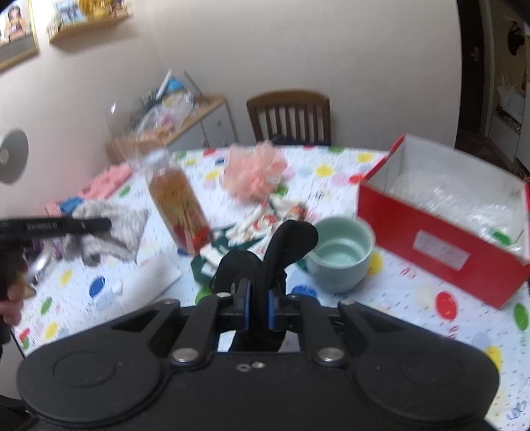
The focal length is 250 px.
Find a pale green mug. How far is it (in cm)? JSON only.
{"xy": [334, 250], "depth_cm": 34.8}
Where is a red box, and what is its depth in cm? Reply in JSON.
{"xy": [414, 232], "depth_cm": 27.7}
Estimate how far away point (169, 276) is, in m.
0.396
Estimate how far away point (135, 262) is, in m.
0.444
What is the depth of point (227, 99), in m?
1.240
